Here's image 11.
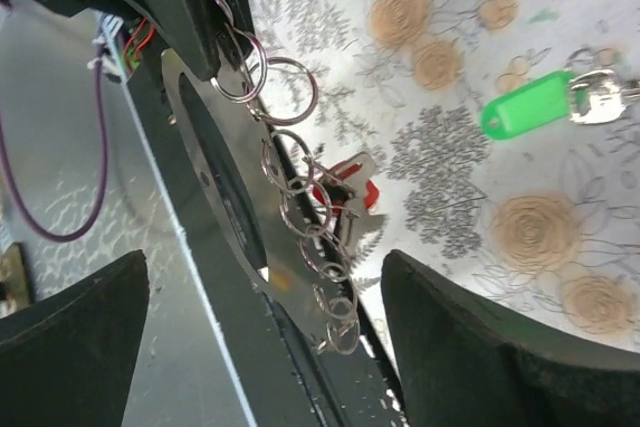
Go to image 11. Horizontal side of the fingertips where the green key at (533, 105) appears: right
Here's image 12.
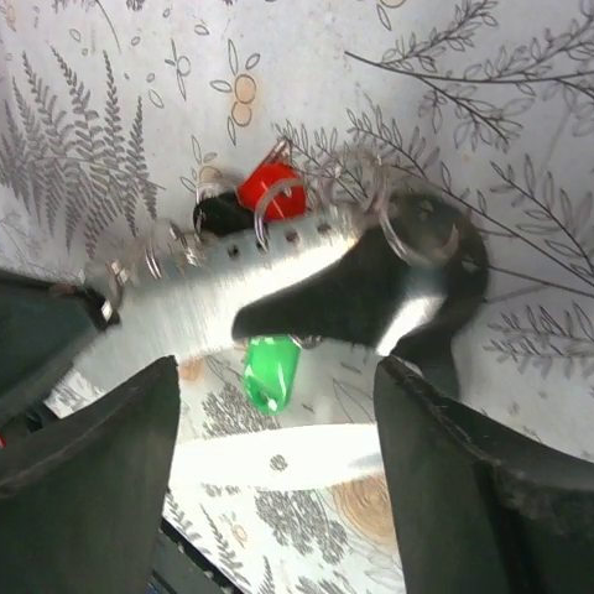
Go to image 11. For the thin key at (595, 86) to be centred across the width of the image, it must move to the left.
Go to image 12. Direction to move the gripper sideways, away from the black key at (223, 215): right.
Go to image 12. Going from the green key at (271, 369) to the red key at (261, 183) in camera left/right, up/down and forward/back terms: 0.3 cm left, 6.4 cm up and 2.5 cm back.
